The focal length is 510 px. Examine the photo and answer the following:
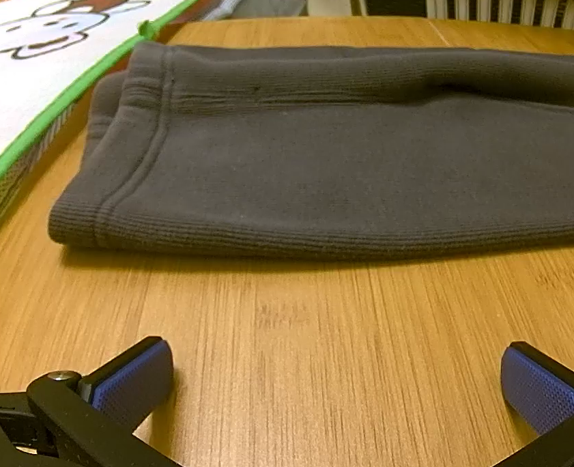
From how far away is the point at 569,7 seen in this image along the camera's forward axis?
42.1cm

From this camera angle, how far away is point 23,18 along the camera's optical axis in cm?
48.5

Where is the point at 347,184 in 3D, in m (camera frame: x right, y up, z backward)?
(0.025, 0.020, -0.213)

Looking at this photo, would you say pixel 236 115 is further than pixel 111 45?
No

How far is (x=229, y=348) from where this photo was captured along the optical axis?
0.16 metres

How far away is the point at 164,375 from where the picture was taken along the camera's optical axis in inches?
5.40

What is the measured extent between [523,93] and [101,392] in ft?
0.88

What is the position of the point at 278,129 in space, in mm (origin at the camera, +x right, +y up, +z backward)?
(-4, 51, -246)

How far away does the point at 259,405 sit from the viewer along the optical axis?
0.14 metres

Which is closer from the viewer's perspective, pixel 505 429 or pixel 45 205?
pixel 505 429

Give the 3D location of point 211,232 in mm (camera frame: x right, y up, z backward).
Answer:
(-27, 0, -184)

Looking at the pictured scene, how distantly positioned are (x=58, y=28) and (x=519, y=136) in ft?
1.35

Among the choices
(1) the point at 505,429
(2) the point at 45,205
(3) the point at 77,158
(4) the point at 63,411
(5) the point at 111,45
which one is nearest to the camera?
(4) the point at 63,411

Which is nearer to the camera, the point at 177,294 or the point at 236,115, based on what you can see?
the point at 177,294

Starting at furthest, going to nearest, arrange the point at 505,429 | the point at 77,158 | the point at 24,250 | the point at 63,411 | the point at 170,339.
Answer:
the point at 77,158 → the point at 24,250 → the point at 170,339 → the point at 505,429 → the point at 63,411

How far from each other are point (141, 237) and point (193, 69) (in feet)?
0.40

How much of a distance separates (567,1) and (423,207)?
386 millimetres

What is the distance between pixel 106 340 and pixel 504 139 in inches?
8.02

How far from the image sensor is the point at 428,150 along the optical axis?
0.23 m

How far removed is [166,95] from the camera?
0.850ft

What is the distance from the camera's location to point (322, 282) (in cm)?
17.9

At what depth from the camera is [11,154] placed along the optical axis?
0.730ft

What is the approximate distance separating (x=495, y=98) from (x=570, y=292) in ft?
0.46
